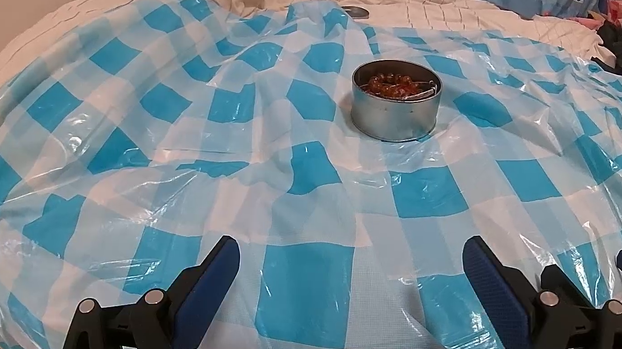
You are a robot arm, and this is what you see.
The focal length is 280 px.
In reality, the round metal tin at 395,102 is 8.9 centimetres wide.
Out of the round metal tin at 395,102 and the blue-and-white checked plastic sheet at 306,287, closest to the camera is the blue-and-white checked plastic sheet.
